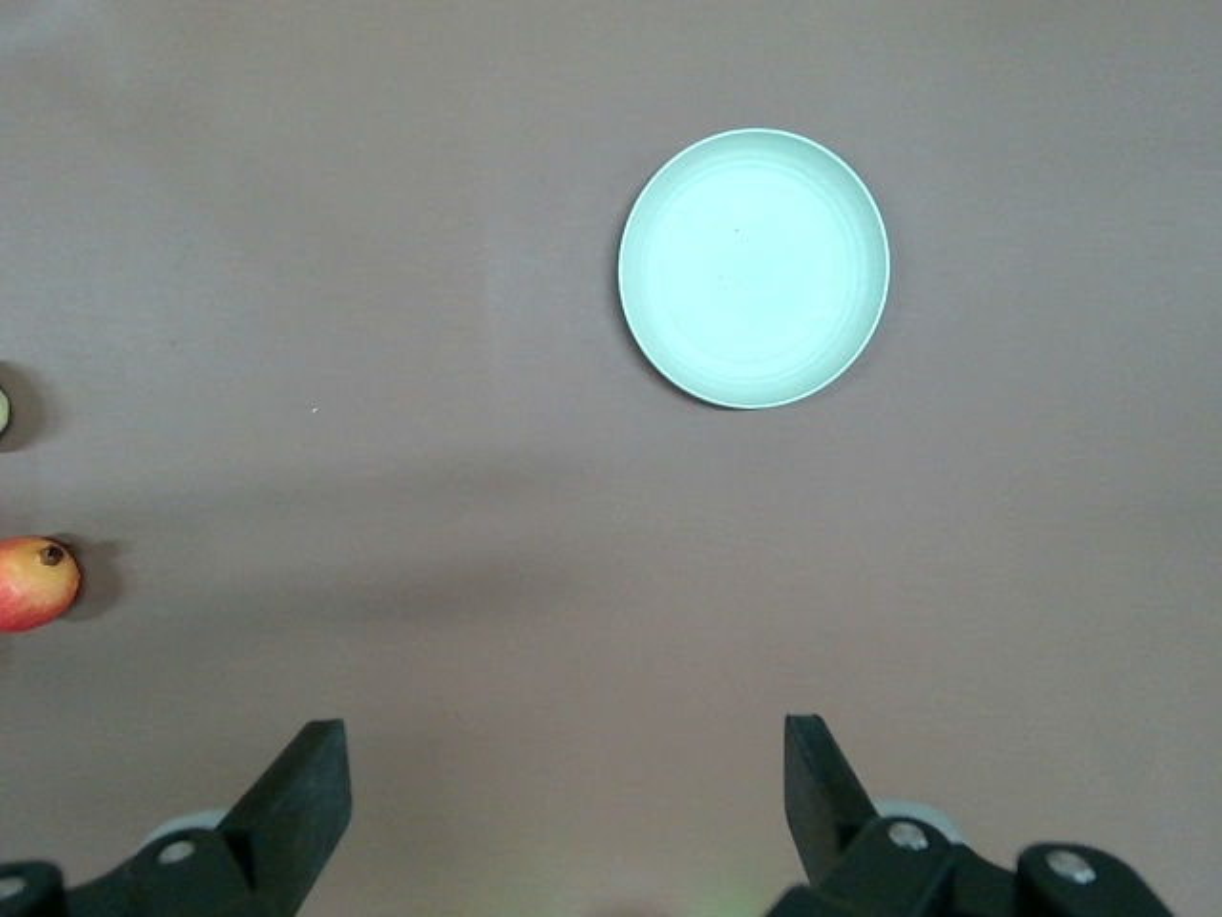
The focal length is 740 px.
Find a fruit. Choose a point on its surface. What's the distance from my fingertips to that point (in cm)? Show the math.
Where the fingertips would meet: at (566, 730), depth ~ 16.4 cm
Fruit: at (41, 574), depth ~ 59.3 cm
Ahead = object depth - fingertip depth = 59.3 - 16.4 = 42.9 cm
Right of the fingertips ~ -45.5 cm
Down from the fingertips ~ 3.1 cm
Straight-line distance = sqrt(ahead**2 + right**2 + down**2) = sqrt(42.9**2 + (-45.5)**2 + 3.1**2) = 62.6 cm
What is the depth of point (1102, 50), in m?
0.610
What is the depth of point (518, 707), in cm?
67.4
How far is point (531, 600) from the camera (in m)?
0.661
